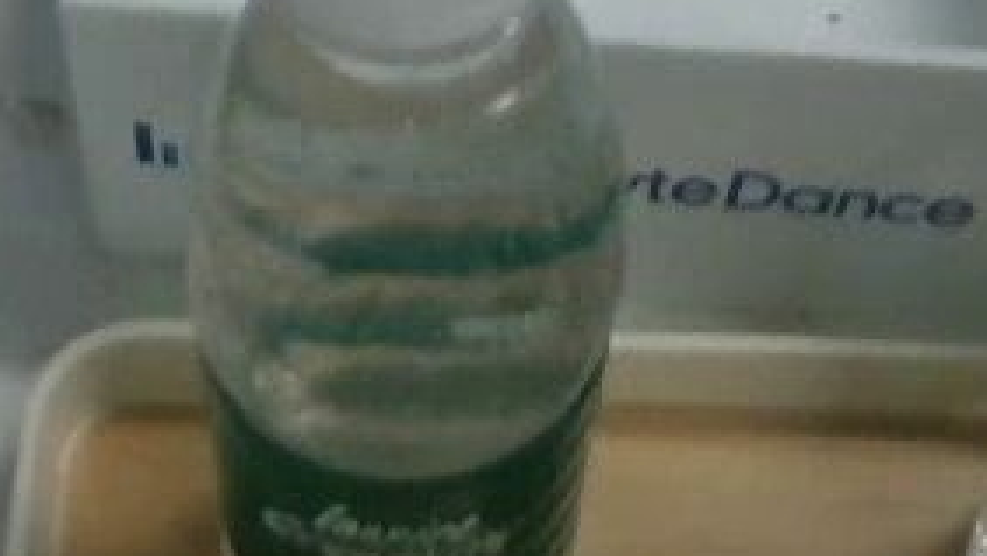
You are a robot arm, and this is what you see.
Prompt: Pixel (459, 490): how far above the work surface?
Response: 0.095 m

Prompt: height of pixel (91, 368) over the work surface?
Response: 0.017 m

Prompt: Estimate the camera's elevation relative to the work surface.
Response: 0.366 m

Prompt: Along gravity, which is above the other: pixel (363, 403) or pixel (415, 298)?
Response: Pixel (415, 298)

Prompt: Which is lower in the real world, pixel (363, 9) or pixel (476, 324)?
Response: Pixel (476, 324)

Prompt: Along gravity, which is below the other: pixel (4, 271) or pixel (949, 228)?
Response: Pixel (4, 271)

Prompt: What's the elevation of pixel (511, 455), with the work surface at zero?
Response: 0.100 m

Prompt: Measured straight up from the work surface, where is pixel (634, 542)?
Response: 0.000 m

